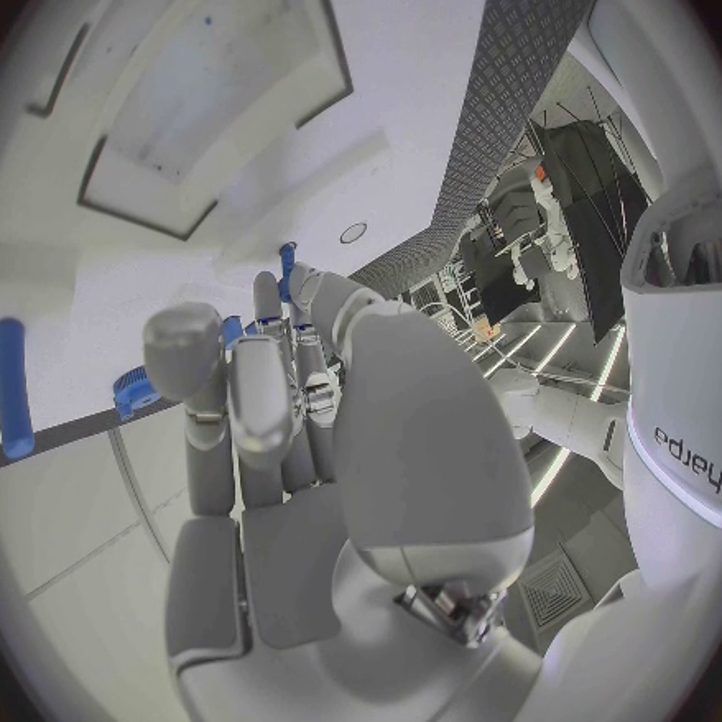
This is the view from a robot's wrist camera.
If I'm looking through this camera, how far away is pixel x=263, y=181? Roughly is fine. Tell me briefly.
7 centimetres.
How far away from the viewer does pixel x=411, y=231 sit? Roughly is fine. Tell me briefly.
22 centimetres from the camera.
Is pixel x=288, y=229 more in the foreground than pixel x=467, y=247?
Yes
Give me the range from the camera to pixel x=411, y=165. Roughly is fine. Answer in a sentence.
I'd estimate 12 centimetres.
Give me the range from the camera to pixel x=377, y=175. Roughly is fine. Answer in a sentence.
The depth is 11 centimetres.
